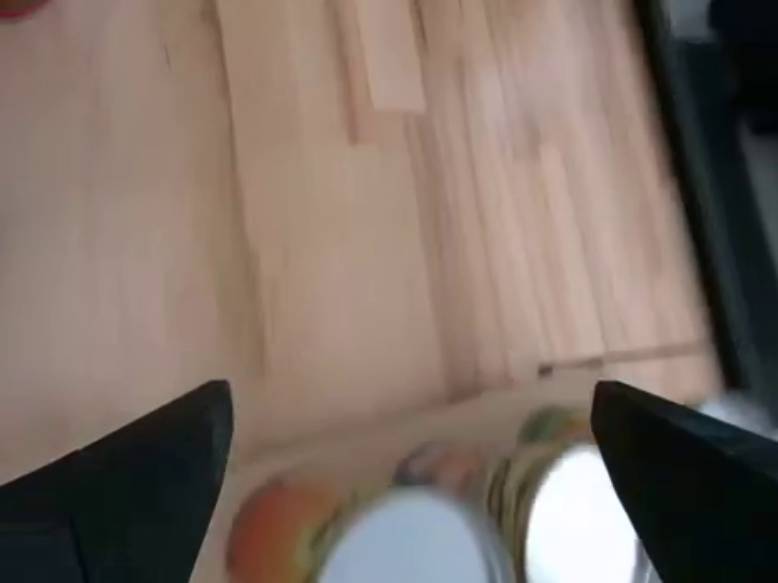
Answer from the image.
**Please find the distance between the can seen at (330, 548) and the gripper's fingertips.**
about 7.7 centimeters

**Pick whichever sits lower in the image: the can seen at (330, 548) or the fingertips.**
the can seen at (330, 548)

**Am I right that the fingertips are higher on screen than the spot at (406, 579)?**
yes

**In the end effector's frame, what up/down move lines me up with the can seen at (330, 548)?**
6.7 centimeters down

